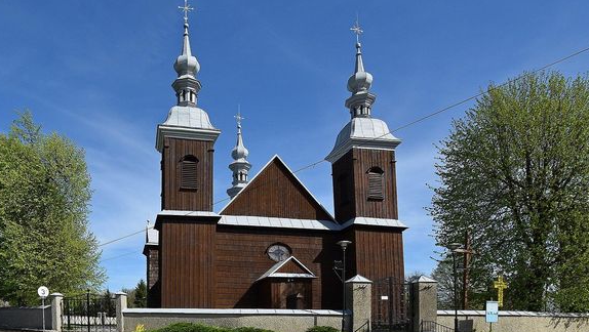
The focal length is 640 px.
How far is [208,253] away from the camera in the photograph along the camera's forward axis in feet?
91.8

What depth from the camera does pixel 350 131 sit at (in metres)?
31.2

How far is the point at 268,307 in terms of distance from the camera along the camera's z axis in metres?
27.8

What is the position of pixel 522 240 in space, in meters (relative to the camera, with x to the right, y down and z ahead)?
(10.27, 3.35, 28.96)

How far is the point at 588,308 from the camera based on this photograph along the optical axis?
2677 centimetres

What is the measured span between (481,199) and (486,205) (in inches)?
14.9

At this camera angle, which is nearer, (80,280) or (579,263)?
(579,263)

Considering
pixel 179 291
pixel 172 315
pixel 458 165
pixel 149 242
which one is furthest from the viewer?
pixel 149 242

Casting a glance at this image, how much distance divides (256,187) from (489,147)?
1125cm

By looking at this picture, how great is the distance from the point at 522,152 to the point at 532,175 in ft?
3.91

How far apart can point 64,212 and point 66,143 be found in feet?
12.3

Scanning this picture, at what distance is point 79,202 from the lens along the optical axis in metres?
35.1

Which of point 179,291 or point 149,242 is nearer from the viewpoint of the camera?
point 179,291

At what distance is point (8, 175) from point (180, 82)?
1050cm

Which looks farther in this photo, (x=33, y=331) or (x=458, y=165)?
(x=458, y=165)

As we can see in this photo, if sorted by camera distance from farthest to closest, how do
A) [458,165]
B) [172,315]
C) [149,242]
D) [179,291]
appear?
[149,242]
[458,165]
[179,291]
[172,315]

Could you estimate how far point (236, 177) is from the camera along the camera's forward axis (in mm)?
56969

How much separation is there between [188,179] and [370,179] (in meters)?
8.57

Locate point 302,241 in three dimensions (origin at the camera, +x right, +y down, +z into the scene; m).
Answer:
(0.36, 3.57, 30.51)

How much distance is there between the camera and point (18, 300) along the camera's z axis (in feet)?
113

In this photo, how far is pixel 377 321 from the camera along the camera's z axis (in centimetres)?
2480

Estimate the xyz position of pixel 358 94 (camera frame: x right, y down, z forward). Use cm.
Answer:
(319, -355, 3216)

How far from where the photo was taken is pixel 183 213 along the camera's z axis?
2784 centimetres
